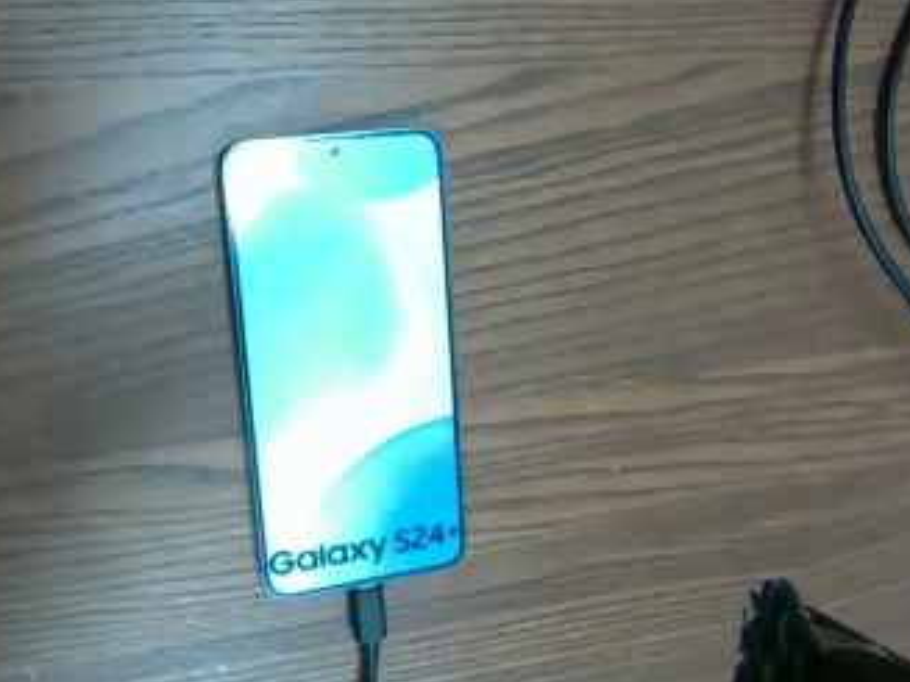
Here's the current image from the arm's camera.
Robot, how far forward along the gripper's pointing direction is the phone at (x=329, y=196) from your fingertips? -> 8.6 in
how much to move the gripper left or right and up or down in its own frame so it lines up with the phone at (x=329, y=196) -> Right by 0.1 in, then down by 0.9 in
